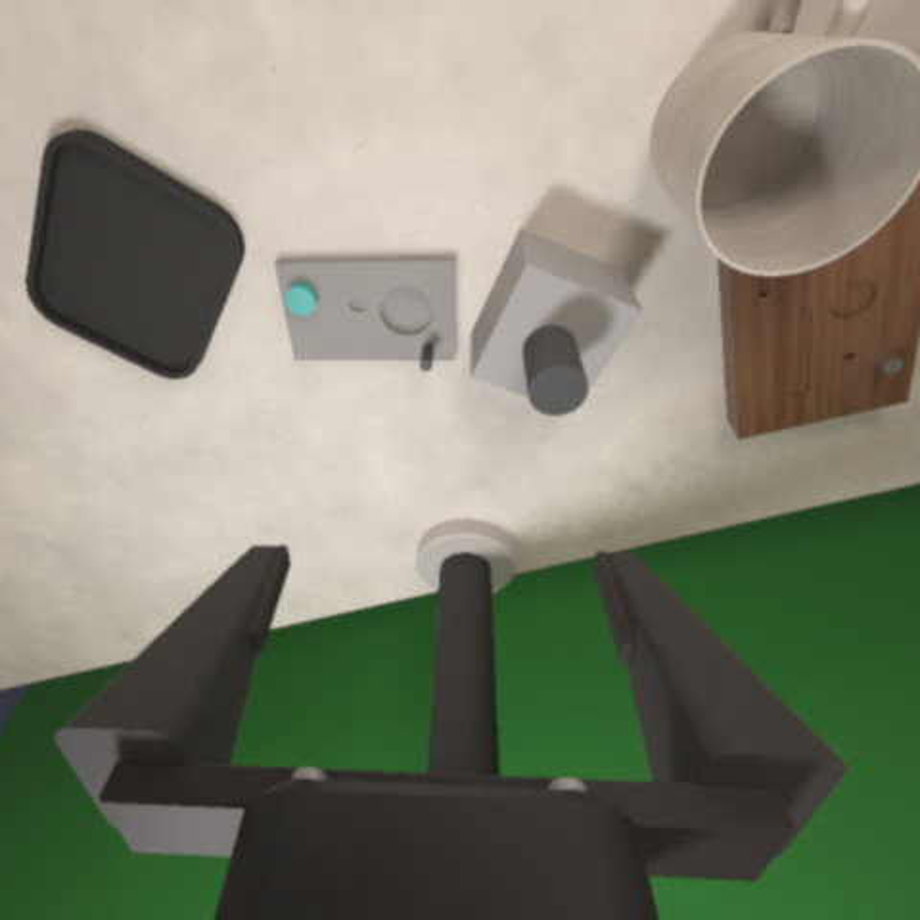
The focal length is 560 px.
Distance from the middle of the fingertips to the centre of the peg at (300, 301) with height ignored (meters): 0.111 meters
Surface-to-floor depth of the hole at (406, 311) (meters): 0.006 meters
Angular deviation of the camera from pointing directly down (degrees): 40°
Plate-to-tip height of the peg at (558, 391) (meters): 0.044 meters
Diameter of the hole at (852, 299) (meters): 0.024 meters
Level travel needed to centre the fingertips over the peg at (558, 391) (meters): 0.079 meters
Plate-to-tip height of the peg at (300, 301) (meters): 0.008 meters
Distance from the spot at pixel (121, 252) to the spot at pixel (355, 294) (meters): 0.151 meters
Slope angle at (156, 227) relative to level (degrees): 0°
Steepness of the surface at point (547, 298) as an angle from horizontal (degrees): 0°
